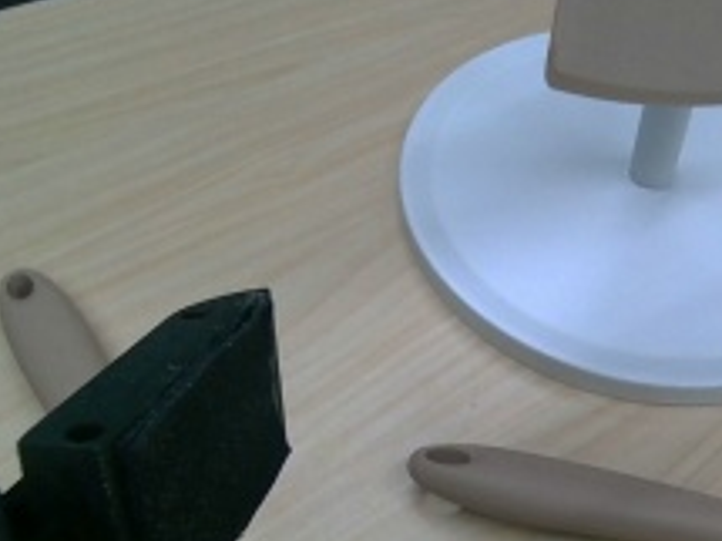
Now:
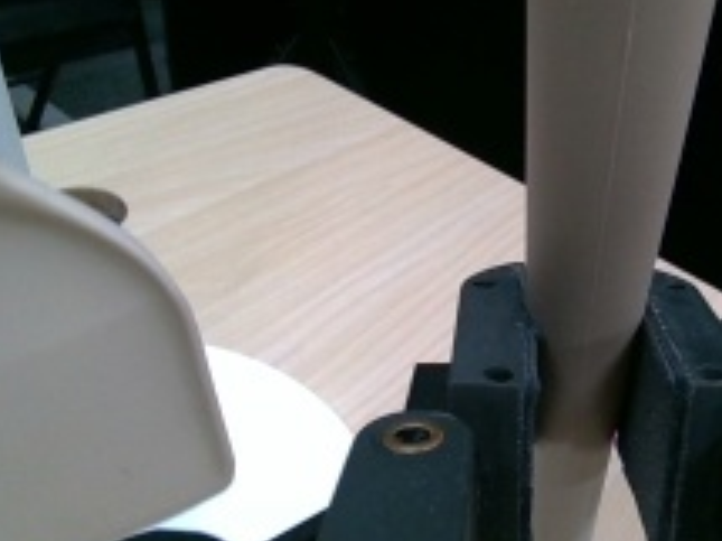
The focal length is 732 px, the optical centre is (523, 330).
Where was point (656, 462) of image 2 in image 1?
on the gripper
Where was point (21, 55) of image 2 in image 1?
out of view
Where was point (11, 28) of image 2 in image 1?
out of view
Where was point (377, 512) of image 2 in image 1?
on the gripper
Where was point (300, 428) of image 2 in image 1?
out of view
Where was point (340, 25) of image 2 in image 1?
out of view
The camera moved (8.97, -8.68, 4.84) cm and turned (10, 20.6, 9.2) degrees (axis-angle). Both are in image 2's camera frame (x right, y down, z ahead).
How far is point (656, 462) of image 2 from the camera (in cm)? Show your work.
Same point in image 1: it moves with the camera, so can't triangulate
Depth by eye: about 8.9 cm
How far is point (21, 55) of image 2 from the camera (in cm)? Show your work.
Same point in image 1: out of view, so can't triangulate
Depth by eye: about 97.3 cm
